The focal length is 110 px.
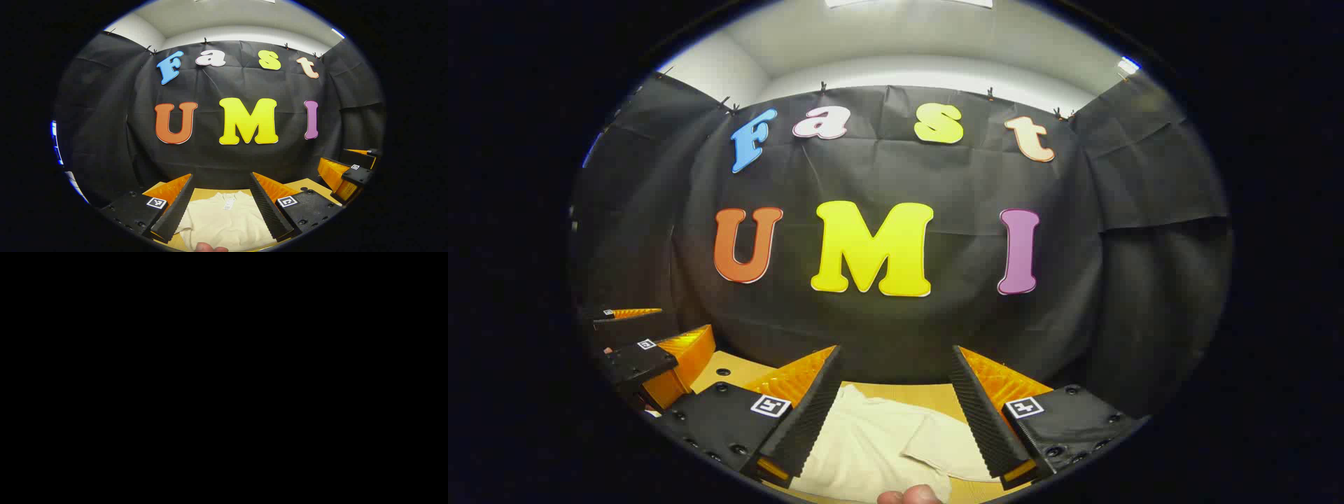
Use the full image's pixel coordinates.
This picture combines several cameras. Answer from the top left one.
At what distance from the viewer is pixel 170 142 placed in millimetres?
632

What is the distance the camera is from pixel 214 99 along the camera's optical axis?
64.1cm

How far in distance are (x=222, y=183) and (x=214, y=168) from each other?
4.88 inches

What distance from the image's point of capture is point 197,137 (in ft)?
2.06

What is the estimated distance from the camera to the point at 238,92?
2.060 feet

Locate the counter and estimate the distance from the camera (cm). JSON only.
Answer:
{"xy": [308, 184], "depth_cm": 48.6}

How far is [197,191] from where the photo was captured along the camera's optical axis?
540mm

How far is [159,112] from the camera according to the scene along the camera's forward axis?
2.140 feet

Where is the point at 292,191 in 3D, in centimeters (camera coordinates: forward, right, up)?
(7.8, 6.9, -7.1)

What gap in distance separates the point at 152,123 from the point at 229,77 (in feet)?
1.99

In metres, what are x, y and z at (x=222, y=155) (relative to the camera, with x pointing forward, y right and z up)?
(0.604, -0.006, -0.167)

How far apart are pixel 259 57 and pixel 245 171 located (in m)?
0.89

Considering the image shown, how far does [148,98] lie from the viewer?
64.0 cm

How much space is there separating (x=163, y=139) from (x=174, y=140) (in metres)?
0.08

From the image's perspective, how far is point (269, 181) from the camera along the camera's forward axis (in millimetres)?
109
